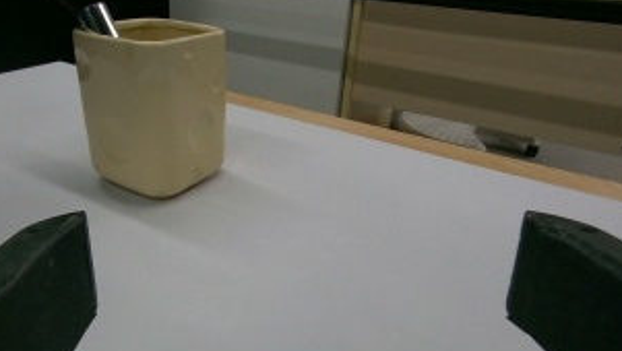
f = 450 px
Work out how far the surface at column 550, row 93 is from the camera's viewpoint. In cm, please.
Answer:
133.3
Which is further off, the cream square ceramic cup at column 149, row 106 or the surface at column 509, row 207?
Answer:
surface at column 509, row 207
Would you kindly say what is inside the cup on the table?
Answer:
A dark object with a shiny metallic part is in the cup, sticking out of the top.
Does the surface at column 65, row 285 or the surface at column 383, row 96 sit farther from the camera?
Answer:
surface at column 383, row 96
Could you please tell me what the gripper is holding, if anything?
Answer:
The gripper isn't holding anything; its two dark fingers are apart with nothing between them.
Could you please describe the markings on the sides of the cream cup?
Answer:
The cup has faint round, dimple-like spots on its sides.
